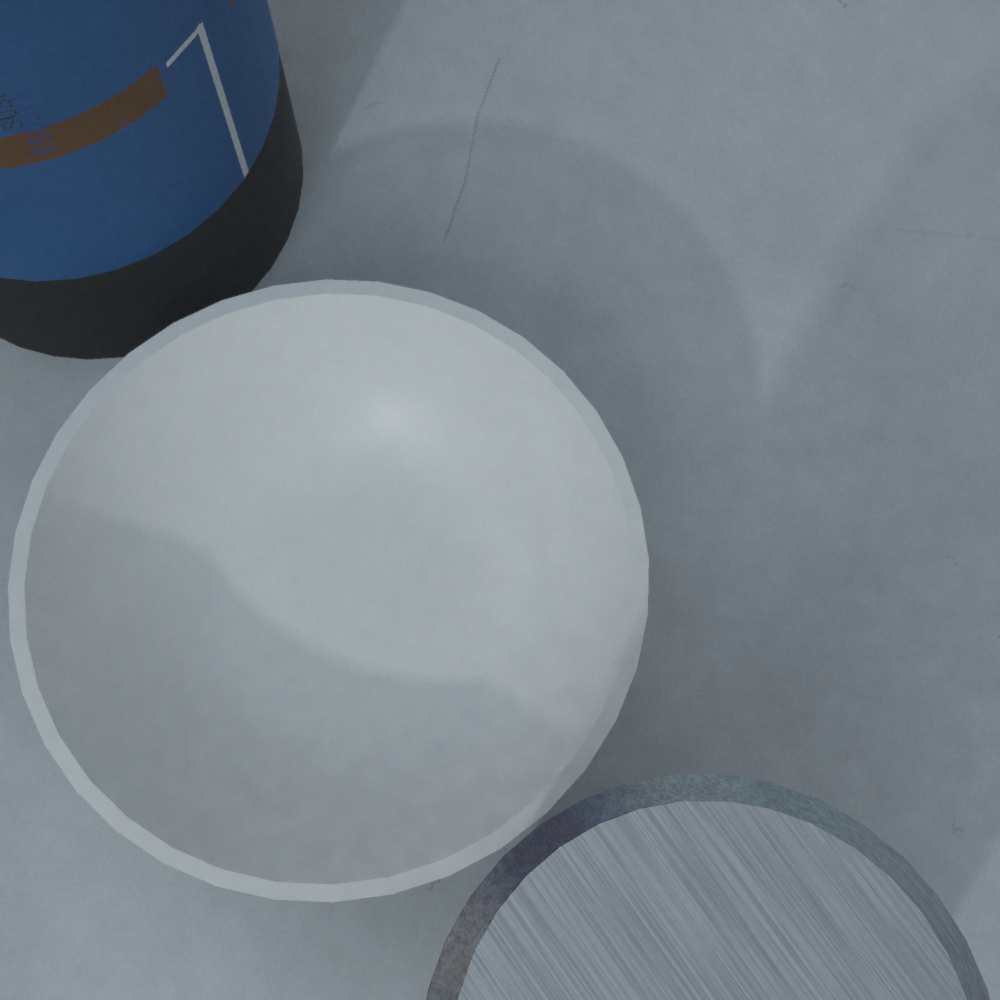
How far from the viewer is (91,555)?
313mm

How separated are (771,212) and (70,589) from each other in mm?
170

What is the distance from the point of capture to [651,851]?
0.21 meters

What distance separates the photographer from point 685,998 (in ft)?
0.66

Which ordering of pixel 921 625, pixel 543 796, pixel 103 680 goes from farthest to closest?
pixel 921 625 → pixel 103 680 → pixel 543 796

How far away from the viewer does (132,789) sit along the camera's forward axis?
0.29m

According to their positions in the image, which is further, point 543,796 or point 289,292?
point 289,292

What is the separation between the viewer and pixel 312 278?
350 millimetres

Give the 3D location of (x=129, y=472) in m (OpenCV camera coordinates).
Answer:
(-0.073, -0.005, 0.318)

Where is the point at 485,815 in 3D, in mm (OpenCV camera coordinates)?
(-3, 58, 293)

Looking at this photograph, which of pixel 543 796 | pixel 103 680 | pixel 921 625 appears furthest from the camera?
pixel 921 625

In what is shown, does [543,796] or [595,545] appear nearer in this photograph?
[543,796]

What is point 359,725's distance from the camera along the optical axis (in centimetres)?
31.7

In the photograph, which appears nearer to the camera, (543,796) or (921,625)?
(543,796)

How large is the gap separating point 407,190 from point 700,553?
104 mm

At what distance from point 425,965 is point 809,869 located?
12.3cm

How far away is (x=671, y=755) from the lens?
32.0cm

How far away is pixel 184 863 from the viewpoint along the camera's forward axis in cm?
28.0

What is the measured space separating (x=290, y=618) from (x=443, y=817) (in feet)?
0.18

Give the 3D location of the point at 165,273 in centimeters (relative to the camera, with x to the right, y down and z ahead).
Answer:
(-6.6, -4.5, 31.7)

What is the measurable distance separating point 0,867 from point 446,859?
95mm

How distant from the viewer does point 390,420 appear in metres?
0.33

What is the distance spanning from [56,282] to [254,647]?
0.08 m
